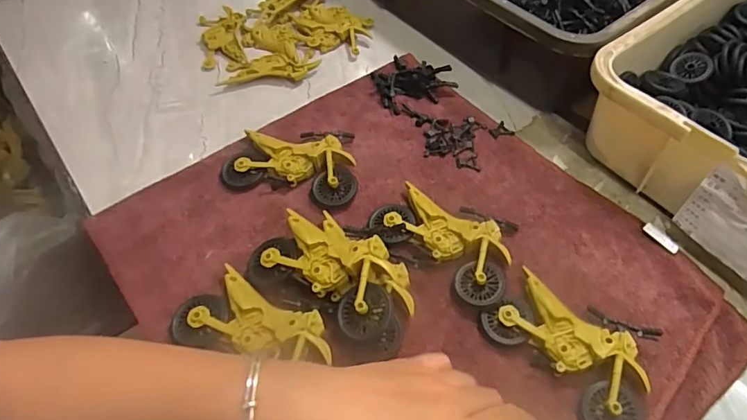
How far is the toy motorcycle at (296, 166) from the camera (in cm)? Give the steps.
Edge pixels: (223, 165), (356, 192)
True span ≈ 12.0 cm
Apparent span = √((356 − 223)² + (192 − 165)²) = 136 px
Focal length ≈ 500 px
Distance from the camera = focal length × true span ÷ apparent span = 500 × 12.0 ÷ 136 = 44.1 cm
